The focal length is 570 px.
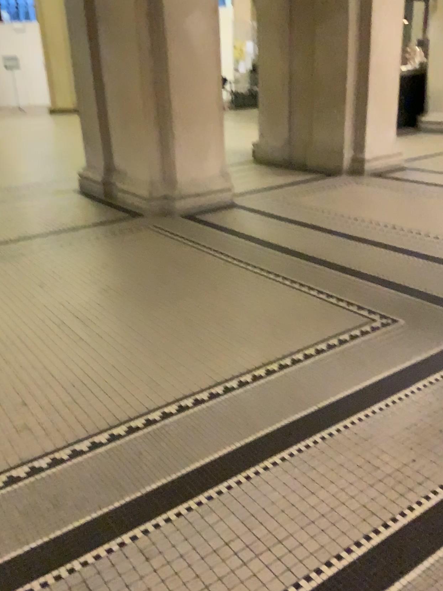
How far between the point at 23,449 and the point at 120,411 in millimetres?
407

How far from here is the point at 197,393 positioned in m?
2.49

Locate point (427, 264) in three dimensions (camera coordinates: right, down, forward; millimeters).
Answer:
(1401, -210, 3878)

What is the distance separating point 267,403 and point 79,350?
106 centimetres

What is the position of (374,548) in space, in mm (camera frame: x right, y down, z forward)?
(444, 735, 1664)

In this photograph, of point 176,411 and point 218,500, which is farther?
point 176,411

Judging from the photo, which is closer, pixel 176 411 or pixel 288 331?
pixel 176 411

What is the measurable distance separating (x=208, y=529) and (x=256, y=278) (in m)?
2.18

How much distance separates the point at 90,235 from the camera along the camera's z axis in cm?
479

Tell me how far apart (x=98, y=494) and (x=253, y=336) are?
128cm

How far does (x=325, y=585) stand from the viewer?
156 centimetres

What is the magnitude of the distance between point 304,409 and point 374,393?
0.32m

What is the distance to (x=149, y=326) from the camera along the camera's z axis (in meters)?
3.14

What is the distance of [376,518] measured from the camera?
1772 mm

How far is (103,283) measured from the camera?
3.78m

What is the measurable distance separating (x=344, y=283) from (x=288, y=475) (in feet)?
6.07

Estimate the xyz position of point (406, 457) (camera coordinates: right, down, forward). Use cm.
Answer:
(66, 57, 203)

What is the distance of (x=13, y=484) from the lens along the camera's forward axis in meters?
1.97

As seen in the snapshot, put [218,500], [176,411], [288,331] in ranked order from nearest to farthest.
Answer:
[218,500]
[176,411]
[288,331]

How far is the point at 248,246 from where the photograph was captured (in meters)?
4.38

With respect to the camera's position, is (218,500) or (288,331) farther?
(288,331)

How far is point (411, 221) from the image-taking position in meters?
4.79

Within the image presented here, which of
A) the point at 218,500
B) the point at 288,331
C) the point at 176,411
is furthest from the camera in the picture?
the point at 288,331
